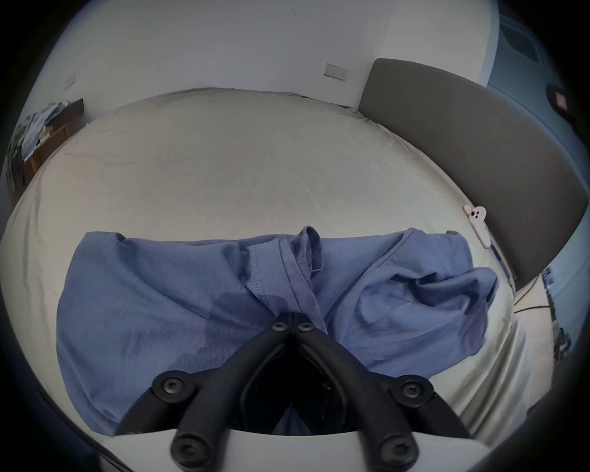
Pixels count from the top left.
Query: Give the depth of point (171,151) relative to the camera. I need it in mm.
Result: 224 millimetres
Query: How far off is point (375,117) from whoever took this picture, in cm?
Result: 89.9 centimetres
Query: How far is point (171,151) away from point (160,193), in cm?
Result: 12.0 centimetres
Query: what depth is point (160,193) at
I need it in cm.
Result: 16.4 centimetres
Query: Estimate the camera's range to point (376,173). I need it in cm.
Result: 32.2 centimetres
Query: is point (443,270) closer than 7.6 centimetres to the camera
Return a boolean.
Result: false
